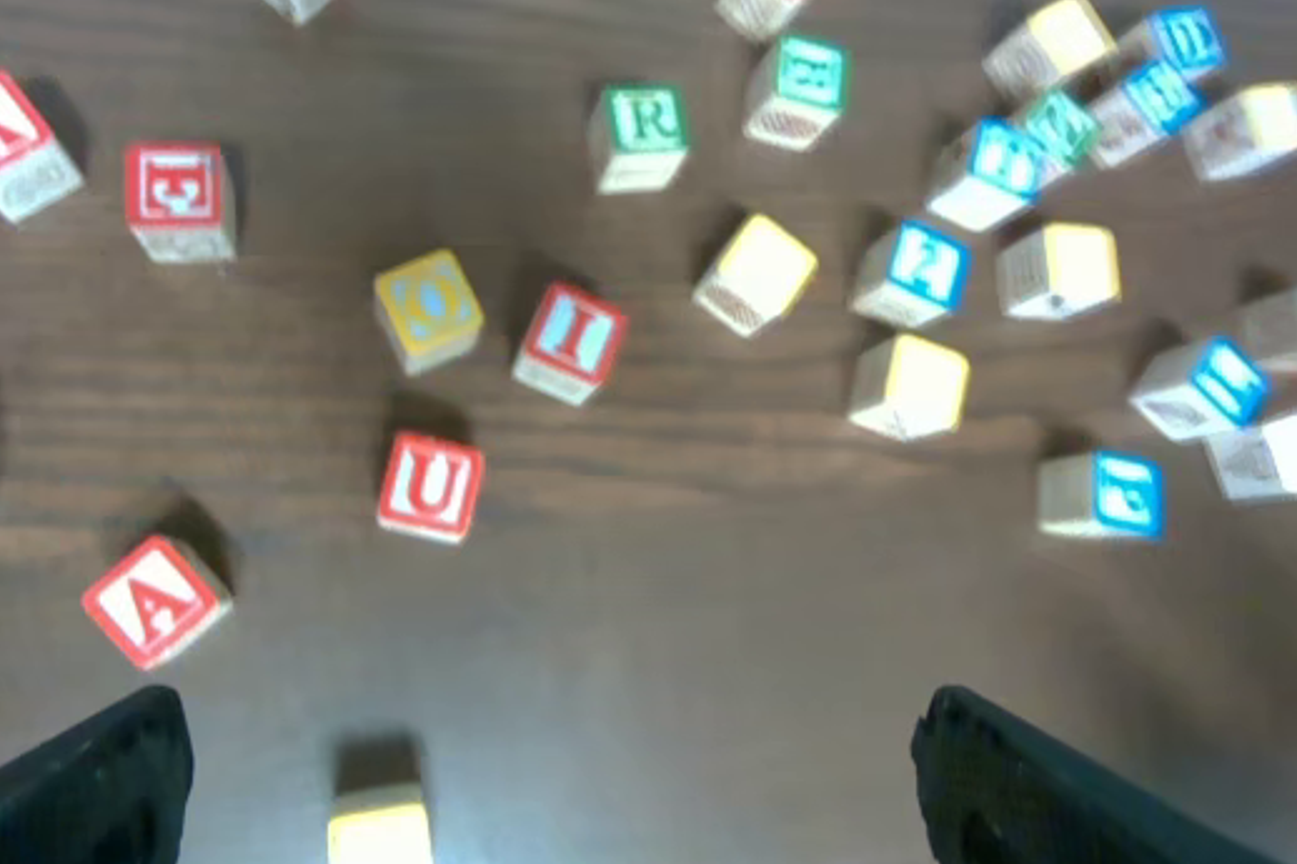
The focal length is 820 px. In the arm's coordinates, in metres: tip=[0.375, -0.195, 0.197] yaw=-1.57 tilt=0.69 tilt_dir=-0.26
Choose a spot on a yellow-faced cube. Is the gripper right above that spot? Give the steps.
Yellow-faced cube: pixel (431, 319)
Where the gripper would land: (419, 656)
Offset right in the picture ≈ -0.004 m
Offset up in the picture ≈ 0.113 m
Picture right, in the arm's axes = (cos(yaw), sin(yaw)) = (cos(-1.57), sin(-1.57)) = (0.001, -1.000)
Picture up, in the arm's axes = (-sin(yaw), cos(yaw)) = (1.000, 0.001)
Move = offset right * picture right + offset up * picture up = -0.004 * (0.001, -1.000) + 0.113 * (1.000, 0.001) = (0.113, 0.004) m
Goal = tip + move = (0.375, -0.195) + (0.113, 0.004) = (0.488, -0.191) m
Length of the move = sqrt(0.113^2 + 0.004^2) = 0.113 m
Lined up (within 0.02 m)? 0.113 >= 0.02, so no
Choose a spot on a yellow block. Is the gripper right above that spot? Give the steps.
Yellow block: pixel (767, 261)
Where the gripper would land: (419, 656)
Offset right in the picture ≈ 0.121 m
Offset up in the picture ≈ 0.147 m
Picture right, in the arm's axes = (cos(yaw), sin(yaw)) = (cos(-1.57), sin(-1.57)) = (0.001, -1.000)
Picture up, in the arm's axes = (-sin(yaw), cos(yaw)) = (1.000, 0.001)
Move = offset right * picture right + offset up * picture up = 0.121 * (0.001, -1.000) + 0.147 * (1.000, 0.001) = (0.147, -0.121) m
Goal = tip + move = (0.375, -0.195) + (0.147, -0.121) = (0.522, -0.316) m
Length of the move = sqrt(0.147^2 + (-0.121)^2) = 0.190 m
Lined up (within 0.02 m)? 0.190 >= 0.02, so no
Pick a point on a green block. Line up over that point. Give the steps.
Green block: pixel (644, 106)
Where the gripper would land: (419, 656)
Offset right in the picture ≈ 0.073 m
Offset up in the picture ≈ 0.205 m
Picture right, in the arm's axes = (cos(yaw), sin(yaw)) = (cos(-1.57), sin(-1.57)) = (0.001, -1.000)
Picture up, in the arm's axes = (-sin(yaw), cos(yaw)) = (1.000, 0.001)
Move = offset right * picture right + offset up * picture up = 0.073 * (0.001, -1.000) + 0.205 * (1.000, 0.001) = (0.205, -0.073) m
Goal = tip + move = (0.375, -0.195) + (0.205, -0.073) = (0.580, -0.268) m
Length of the move = sqrt(0.205^2 + (-0.073)^2) = 0.218 m
Lined up before the move (within 0.02 m)? 0.218 >= 0.02, so no
